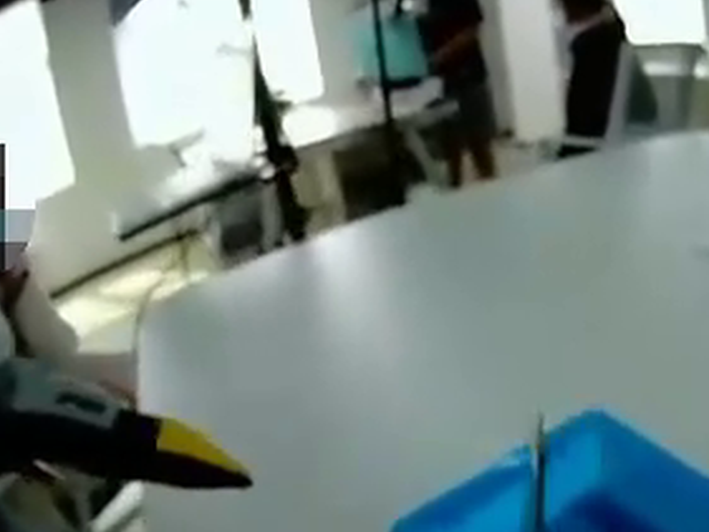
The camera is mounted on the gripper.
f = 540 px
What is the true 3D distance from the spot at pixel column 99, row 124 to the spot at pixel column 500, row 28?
I get 312.7 centimetres.
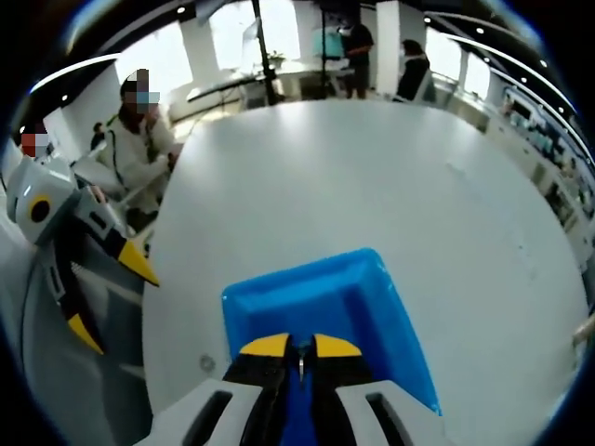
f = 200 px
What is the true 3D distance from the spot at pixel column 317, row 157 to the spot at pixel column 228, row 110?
I get 336.1 centimetres.
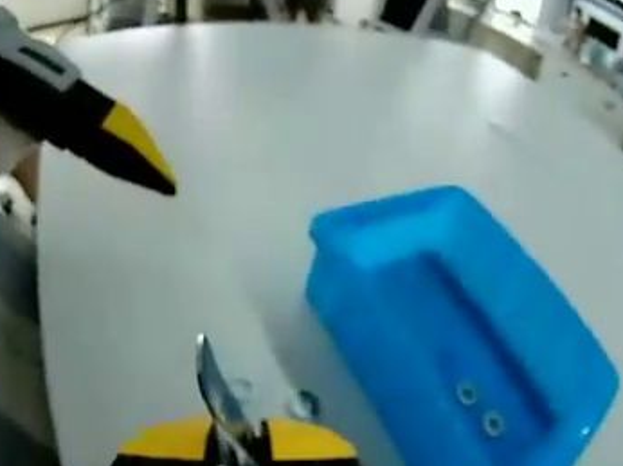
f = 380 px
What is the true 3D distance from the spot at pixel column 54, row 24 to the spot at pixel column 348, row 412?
I get 422.2 centimetres.
